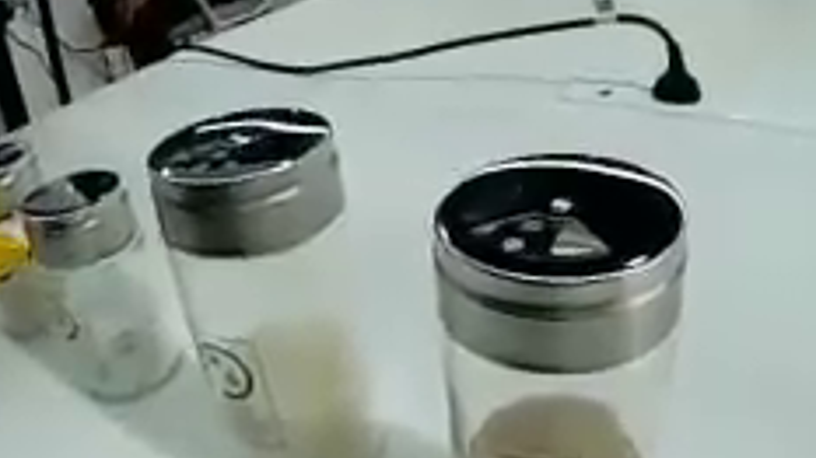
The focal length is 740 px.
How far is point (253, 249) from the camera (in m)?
0.19
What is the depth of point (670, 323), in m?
0.14
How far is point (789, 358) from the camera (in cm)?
26.2
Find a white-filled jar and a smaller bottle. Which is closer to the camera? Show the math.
White-filled jar: at (250, 197), depth ≈ 18.5 cm
Smaller bottle: at (78, 302), depth ≈ 26.1 cm
Compare the depths: 18.5 < 26.1
Closer: white-filled jar
